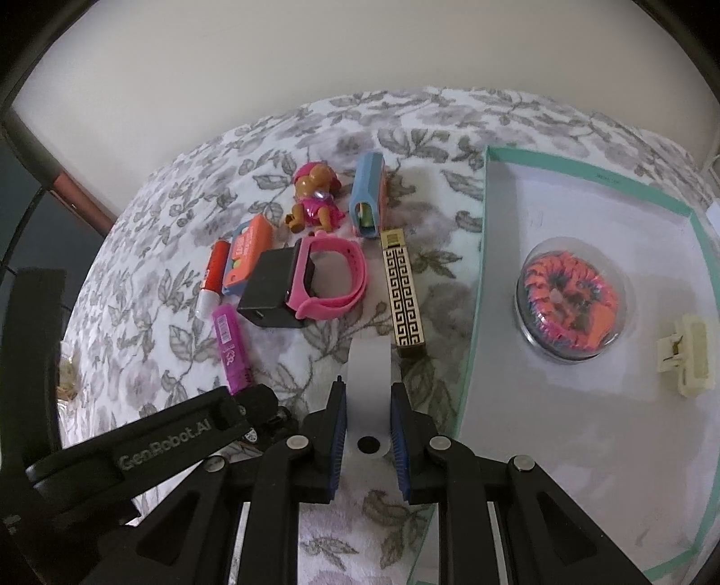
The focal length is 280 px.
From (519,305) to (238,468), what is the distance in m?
0.148

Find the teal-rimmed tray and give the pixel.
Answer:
(481, 315)

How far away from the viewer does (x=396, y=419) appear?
0.306ft

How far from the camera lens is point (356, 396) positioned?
104 mm

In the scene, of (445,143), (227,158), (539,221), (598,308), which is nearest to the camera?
(598,308)

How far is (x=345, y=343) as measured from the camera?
172mm

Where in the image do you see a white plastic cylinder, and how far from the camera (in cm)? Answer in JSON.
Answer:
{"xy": [368, 383], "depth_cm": 10.5}

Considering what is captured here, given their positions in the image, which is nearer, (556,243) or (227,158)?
(556,243)

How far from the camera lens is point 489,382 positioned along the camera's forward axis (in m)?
0.136

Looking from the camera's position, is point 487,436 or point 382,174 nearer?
point 487,436

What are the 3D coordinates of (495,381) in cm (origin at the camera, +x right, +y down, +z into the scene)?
(7.1, 3.5, 13.6)

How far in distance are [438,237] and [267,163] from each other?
0.226 metres

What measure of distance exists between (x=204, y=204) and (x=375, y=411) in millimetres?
348

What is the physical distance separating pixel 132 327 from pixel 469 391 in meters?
0.366

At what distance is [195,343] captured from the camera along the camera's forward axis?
0.210m

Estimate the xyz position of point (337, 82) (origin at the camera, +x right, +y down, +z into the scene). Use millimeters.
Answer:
(-44, -379, 326)

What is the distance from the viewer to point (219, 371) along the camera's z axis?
0.624 ft

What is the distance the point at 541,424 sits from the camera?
0.119 metres

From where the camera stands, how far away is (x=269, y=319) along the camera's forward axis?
0.587 feet
